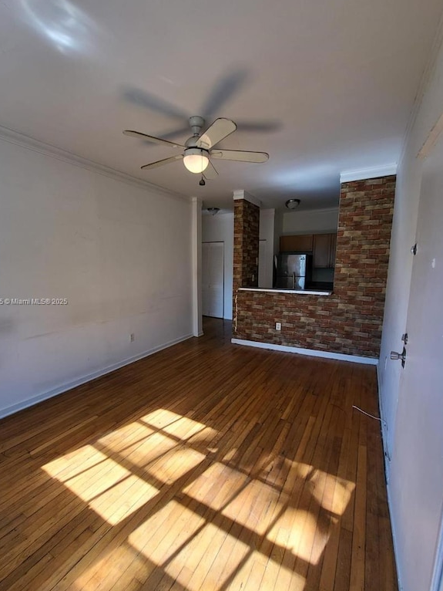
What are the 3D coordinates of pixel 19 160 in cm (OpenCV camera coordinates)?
(-192, -128, 258)

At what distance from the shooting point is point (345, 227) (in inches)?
157

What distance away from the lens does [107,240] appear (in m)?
3.50

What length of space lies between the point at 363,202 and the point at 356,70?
7.74ft

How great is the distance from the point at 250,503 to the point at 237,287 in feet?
11.7

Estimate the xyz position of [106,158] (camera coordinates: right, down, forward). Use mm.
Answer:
(-1318, -1561, 3141)

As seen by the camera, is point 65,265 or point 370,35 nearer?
point 370,35

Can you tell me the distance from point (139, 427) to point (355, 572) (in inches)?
70.7

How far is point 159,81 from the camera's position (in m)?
1.83

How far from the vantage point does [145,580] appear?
1.24m

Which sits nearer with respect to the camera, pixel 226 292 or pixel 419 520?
pixel 419 520

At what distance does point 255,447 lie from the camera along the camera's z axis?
219cm

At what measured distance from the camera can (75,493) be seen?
5.61 ft

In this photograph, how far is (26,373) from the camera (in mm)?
2703

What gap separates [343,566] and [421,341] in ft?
3.81

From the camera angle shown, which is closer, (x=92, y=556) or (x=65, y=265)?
(x=92, y=556)

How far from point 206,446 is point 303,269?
4.57m

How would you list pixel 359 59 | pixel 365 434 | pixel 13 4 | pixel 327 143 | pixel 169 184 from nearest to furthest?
pixel 13 4, pixel 359 59, pixel 365 434, pixel 327 143, pixel 169 184

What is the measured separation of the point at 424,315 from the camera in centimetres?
123

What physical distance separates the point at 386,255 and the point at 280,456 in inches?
119

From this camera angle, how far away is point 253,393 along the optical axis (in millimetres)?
3063

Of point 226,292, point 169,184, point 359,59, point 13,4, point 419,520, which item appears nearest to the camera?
point 419,520

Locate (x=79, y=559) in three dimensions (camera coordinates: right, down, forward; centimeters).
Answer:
(-71, 132, 131)
